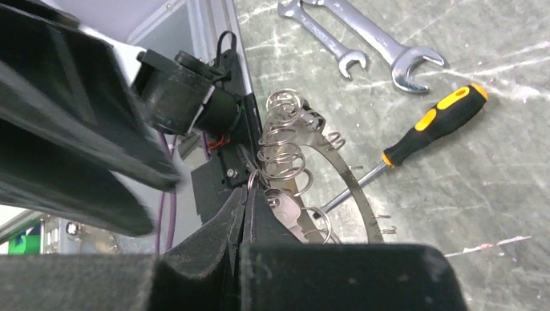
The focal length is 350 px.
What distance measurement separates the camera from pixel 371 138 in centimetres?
36.9

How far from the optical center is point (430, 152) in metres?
0.334

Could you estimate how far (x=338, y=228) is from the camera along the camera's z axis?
0.368 meters

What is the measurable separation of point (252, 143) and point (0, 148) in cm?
33.6

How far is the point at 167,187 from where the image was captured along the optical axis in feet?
0.399

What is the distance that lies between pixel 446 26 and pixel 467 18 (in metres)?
0.019

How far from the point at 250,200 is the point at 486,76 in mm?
295

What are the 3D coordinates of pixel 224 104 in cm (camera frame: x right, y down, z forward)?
(-6.3, -6.4, 43.4)

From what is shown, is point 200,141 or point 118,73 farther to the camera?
point 200,141

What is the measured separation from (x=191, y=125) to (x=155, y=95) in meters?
0.051

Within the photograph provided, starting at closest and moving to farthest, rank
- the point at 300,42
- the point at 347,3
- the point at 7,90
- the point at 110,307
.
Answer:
the point at 110,307
the point at 7,90
the point at 347,3
the point at 300,42

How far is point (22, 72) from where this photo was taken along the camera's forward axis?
0.125 meters

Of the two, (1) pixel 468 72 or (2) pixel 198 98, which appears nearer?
(1) pixel 468 72

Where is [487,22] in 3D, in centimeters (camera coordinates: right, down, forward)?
(20.0, -12.5, 33.0)

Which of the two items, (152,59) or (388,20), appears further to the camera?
(388,20)

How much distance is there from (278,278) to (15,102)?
0.111 meters

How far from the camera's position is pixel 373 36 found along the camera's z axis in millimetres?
387

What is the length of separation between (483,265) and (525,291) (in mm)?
31

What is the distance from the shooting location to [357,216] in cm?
36.0

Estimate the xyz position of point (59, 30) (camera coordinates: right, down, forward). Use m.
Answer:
(-0.088, -0.051, 0.138)

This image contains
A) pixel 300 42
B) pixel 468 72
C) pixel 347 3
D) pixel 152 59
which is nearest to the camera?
pixel 468 72

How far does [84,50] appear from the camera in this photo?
5.69 inches

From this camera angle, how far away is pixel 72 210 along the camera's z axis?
0.389 feet
